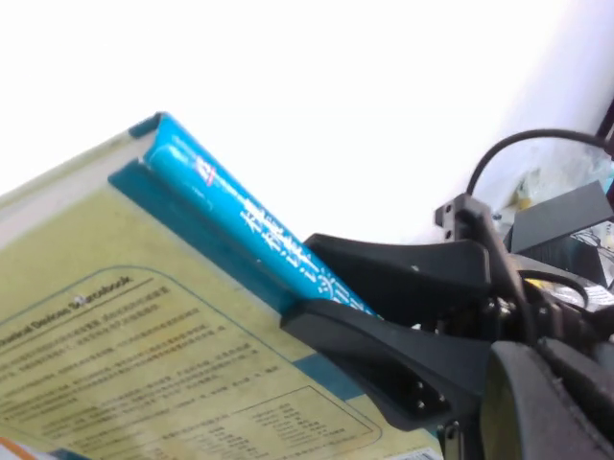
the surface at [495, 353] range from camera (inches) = 4.4
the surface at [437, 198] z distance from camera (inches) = 43.4
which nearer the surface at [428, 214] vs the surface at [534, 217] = surface at [428, 214]
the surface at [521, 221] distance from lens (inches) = 56.1
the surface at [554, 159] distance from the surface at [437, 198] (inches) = 23.5
